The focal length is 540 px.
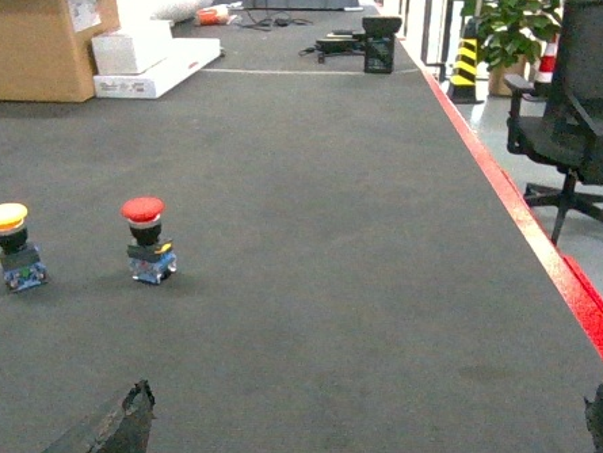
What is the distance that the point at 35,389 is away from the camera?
0.401m

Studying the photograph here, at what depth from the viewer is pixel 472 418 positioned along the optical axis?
37.1cm

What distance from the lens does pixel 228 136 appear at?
3.193 feet

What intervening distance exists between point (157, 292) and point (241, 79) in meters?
0.956

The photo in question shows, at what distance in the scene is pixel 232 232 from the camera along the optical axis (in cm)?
64.0

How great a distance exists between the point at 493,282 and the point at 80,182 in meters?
0.578

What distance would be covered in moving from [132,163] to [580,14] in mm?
1630

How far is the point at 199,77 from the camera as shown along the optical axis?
138.6cm

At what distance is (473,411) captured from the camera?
1.236ft

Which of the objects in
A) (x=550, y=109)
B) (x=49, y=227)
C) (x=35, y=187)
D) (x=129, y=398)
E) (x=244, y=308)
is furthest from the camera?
(x=550, y=109)

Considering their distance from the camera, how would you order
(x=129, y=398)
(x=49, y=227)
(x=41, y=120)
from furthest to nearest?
(x=41, y=120), (x=49, y=227), (x=129, y=398)

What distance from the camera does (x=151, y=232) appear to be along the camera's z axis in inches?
20.13

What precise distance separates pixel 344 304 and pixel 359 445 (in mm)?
169

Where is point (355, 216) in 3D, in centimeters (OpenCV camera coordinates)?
(6.8, -1.2, 68.6)

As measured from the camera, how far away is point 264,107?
1.134m

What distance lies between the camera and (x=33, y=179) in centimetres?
79.6

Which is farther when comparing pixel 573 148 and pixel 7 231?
pixel 573 148

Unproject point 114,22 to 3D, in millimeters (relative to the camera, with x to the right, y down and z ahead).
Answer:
(-426, -463, 1296)

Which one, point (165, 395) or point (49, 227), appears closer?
point (165, 395)

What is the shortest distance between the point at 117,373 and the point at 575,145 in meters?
2.043

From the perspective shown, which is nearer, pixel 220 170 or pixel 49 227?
pixel 49 227

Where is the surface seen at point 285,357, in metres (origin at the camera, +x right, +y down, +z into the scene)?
(-0.013, 0.106, 0.433)

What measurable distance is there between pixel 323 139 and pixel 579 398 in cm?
66.1
